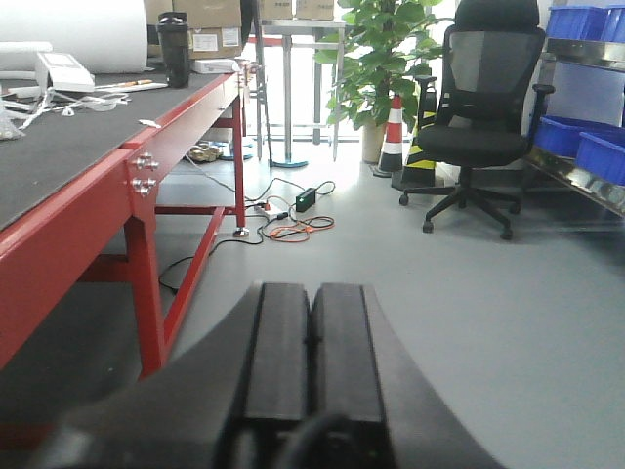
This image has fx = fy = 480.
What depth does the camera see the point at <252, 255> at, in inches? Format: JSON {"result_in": 84.5}
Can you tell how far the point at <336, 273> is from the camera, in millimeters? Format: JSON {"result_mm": 1999}
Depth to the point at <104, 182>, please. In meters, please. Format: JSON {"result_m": 0.703}
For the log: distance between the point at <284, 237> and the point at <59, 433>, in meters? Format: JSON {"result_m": 2.236}
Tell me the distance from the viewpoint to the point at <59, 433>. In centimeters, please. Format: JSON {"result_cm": 6.3}
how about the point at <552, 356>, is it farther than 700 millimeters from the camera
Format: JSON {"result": true}
